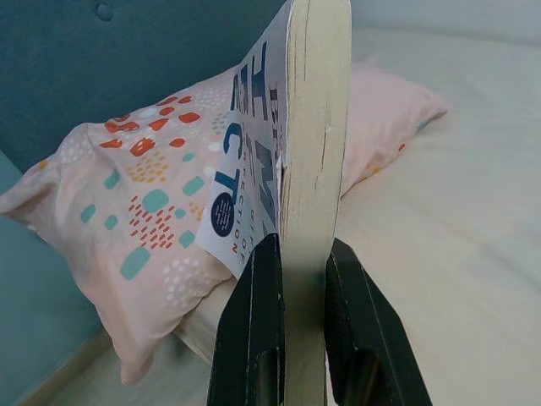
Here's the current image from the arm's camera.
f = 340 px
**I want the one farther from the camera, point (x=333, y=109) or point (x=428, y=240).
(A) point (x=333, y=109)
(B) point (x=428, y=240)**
(B)

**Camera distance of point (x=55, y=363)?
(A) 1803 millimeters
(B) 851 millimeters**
(B)

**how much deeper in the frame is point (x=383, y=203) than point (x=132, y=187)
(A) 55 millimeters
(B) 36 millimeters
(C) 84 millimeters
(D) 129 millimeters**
(C)

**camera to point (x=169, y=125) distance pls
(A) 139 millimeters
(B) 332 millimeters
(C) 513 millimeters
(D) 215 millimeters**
(C)

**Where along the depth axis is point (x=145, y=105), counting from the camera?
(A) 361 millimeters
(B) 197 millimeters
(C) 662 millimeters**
(C)

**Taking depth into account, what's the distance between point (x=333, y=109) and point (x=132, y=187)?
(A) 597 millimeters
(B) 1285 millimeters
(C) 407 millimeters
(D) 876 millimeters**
(C)

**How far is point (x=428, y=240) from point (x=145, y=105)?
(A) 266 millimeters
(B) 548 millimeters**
(B)

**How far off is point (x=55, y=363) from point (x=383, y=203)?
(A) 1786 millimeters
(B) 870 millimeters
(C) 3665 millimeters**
(B)

